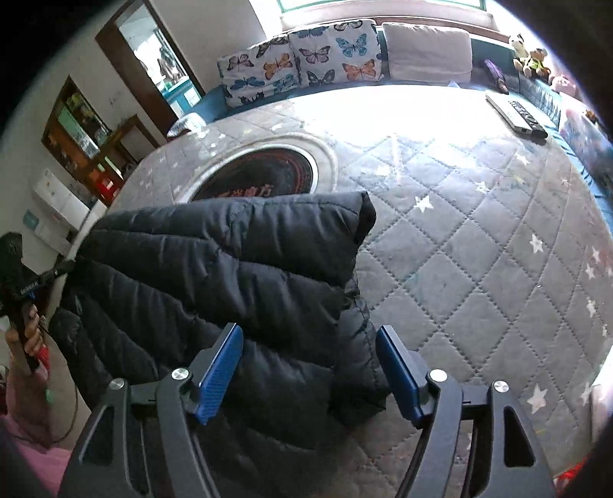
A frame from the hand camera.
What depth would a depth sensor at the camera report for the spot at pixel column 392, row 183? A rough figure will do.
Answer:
0.27 m
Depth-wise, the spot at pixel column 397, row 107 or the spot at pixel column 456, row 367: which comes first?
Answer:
the spot at pixel column 456, row 367
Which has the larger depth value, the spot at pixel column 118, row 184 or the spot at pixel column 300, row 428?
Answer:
the spot at pixel column 118, row 184
